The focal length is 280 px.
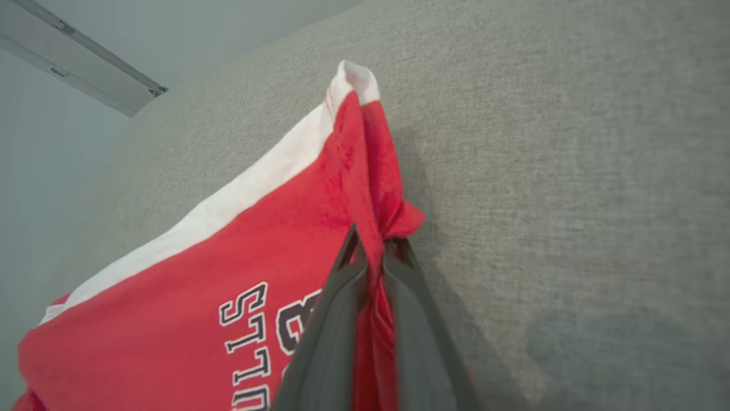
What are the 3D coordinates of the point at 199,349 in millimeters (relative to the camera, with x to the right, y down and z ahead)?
(-71, 63, 120)

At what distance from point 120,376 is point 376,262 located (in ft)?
0.517

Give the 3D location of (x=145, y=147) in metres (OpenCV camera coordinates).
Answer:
(-0.249, -0.064, 0.316)

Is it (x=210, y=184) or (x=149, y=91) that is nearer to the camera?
(x=210, y=184)

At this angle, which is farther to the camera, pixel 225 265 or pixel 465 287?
pixel 225 265

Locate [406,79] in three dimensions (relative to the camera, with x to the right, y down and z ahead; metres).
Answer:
(0.023, -0.066, 0.150)

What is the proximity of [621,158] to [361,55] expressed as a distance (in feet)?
0.496

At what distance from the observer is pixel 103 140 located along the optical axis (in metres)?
0.792

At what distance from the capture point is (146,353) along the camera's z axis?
0.135 meters

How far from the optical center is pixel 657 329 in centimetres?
6.9

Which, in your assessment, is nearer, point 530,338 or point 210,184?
point 530,338

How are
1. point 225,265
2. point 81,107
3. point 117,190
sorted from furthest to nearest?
point 81,107 > point 117,190 > point 225,265

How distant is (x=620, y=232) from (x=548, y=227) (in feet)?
0.061

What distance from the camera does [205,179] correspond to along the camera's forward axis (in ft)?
0.689

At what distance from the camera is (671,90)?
0.088m

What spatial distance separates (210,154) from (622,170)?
247 mm

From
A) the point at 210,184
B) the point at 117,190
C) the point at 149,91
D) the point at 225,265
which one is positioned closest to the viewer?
the point at 225,265

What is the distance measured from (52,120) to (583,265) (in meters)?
1.102

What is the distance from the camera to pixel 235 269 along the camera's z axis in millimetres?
128

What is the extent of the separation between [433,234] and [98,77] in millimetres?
1119

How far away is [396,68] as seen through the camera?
6.25 inches

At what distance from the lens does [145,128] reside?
35.7 cm

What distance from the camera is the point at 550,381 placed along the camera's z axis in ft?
0.246
